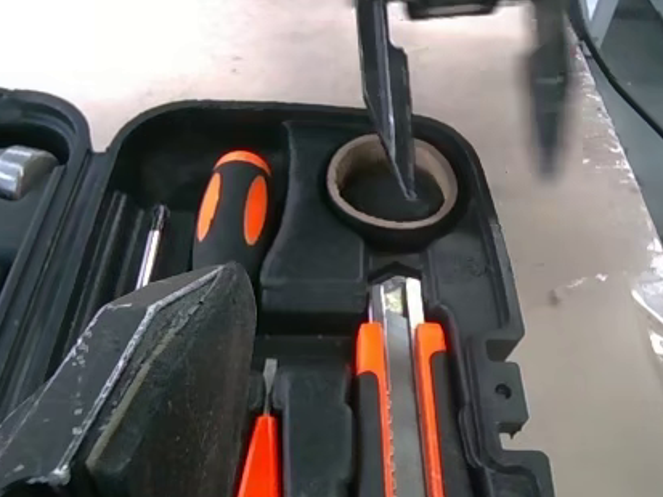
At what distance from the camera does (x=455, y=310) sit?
202 millimetres

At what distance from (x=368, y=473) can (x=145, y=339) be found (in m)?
0.12

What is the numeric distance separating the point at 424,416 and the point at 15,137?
18.3 cm

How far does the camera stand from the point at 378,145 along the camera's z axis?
0.24 metres

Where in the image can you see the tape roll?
(390, 181)

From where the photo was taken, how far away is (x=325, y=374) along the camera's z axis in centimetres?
18.6

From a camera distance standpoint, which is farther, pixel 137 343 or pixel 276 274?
pixel 276 274

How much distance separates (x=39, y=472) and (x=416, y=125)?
0.21 meters

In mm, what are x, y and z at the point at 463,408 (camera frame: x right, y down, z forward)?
(39, 47, 183)

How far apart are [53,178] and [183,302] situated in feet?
0.51

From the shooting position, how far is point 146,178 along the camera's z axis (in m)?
0.24

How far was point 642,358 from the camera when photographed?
214mm

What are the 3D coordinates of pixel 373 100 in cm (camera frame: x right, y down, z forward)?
(1.5, -5.3, 22.7)

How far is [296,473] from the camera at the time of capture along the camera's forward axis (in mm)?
171

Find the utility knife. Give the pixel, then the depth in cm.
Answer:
(400,468), 17.6 cm

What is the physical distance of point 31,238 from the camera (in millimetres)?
201

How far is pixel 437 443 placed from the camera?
0.18m

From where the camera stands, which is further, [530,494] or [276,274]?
[276,274]

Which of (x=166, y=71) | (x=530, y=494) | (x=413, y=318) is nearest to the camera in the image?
(x=530, y=494)
